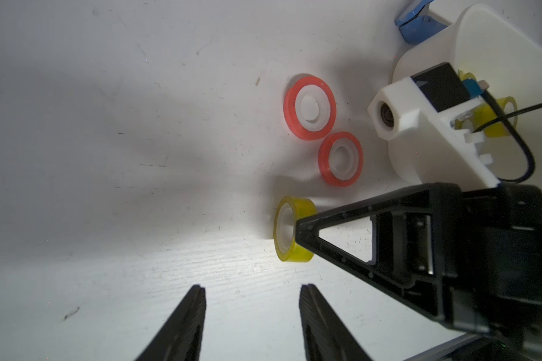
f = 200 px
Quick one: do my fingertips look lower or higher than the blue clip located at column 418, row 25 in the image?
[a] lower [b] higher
a
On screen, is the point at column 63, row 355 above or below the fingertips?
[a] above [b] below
b
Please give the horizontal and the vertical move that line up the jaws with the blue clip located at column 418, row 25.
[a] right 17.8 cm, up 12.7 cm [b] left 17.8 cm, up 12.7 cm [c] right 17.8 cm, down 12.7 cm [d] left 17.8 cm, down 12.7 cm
a
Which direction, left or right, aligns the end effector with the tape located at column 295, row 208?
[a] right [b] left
a
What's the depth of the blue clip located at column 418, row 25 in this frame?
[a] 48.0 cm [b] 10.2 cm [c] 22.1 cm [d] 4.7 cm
c
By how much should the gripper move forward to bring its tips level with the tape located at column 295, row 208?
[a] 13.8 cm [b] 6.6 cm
b
